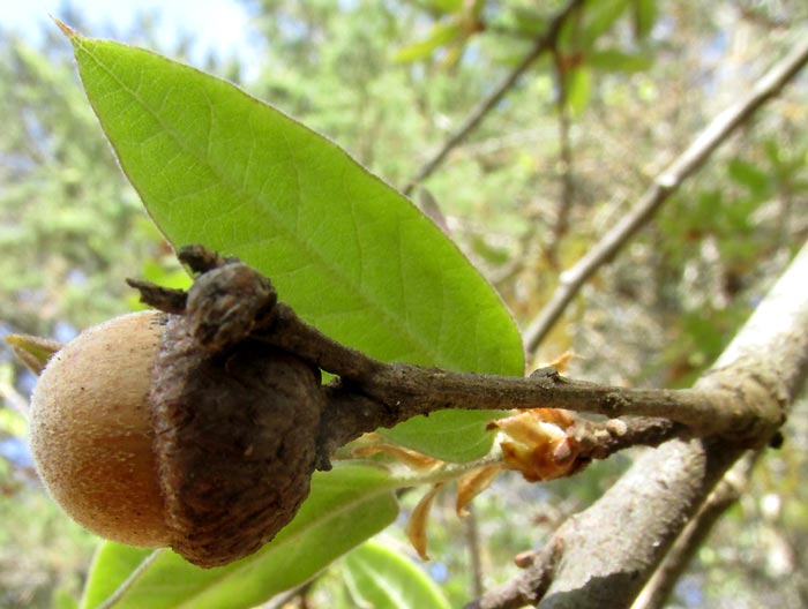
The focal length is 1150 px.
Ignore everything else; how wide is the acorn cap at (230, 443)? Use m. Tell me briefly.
roughly 0.013 meters

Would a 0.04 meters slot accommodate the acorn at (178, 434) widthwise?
Yep

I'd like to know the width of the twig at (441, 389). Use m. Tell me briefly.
I'd put it at 0.003 meters.

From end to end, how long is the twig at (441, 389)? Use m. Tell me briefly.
Roughly 0.039 meters.

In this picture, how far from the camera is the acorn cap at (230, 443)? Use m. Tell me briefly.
The depth is 0.066 meters.

